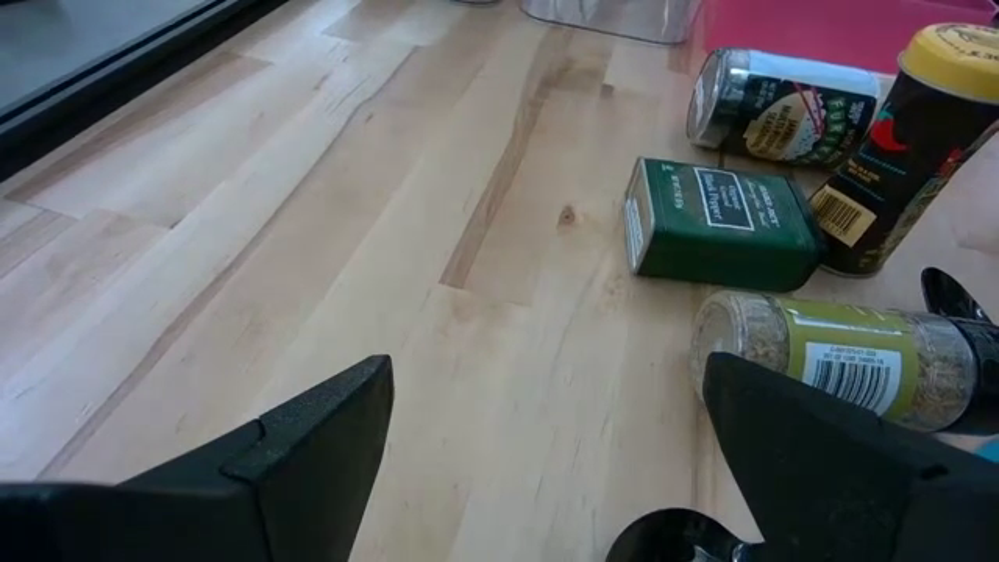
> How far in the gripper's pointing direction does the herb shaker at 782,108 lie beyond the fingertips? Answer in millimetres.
205
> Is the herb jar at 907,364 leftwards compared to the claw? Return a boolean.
False
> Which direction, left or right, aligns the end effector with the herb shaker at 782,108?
right
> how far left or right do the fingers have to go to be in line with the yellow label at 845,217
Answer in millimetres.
right by 153
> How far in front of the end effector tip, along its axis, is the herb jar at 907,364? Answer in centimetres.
5.7
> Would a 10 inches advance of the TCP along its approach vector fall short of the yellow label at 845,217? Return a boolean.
False
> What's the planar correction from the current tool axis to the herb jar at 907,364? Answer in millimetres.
right by 129 and down by 29
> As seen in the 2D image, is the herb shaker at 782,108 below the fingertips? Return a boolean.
False
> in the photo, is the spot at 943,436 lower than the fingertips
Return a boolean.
True
